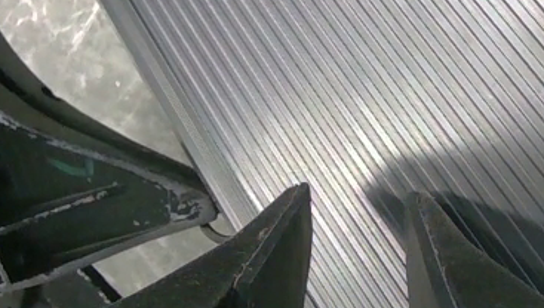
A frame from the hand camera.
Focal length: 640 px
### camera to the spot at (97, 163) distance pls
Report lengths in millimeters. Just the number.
251

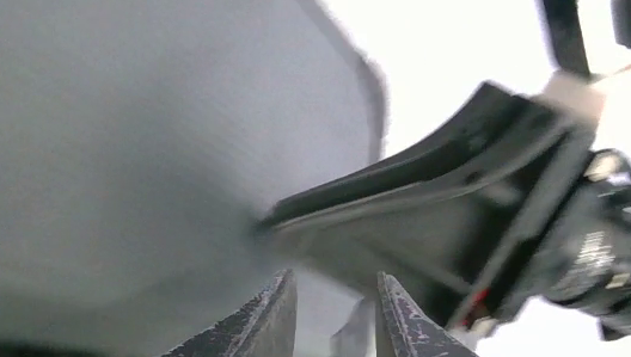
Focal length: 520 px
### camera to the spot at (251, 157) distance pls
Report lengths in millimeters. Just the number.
224

